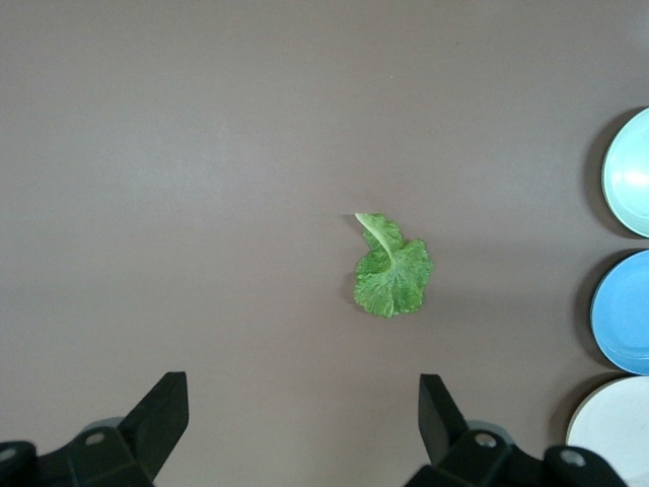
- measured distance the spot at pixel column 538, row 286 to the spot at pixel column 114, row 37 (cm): 73.3
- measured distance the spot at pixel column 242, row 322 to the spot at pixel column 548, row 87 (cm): 57.8
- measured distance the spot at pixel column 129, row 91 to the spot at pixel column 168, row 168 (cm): 12.3
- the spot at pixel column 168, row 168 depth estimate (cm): 58.2
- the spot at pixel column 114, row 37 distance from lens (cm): 56.0
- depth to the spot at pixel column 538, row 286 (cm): 60.7
